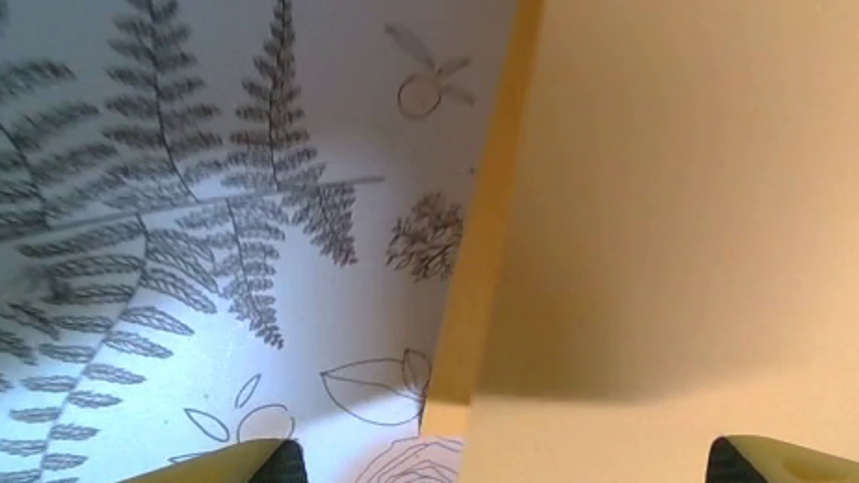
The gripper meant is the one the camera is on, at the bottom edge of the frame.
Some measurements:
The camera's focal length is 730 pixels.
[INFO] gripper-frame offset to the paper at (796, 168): right by 1.5 inches, up by 1.4 inches and forward by 0.7 inches
